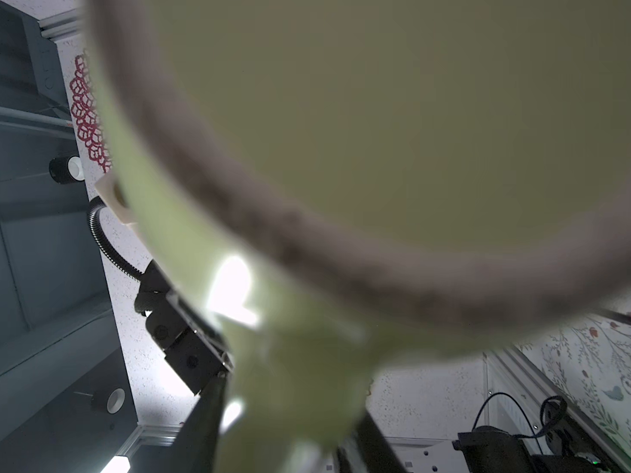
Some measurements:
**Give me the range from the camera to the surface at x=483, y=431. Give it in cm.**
39.6cm

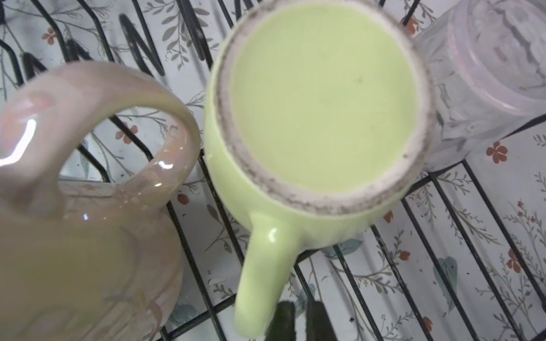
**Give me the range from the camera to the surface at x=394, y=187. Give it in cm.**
6.6cm

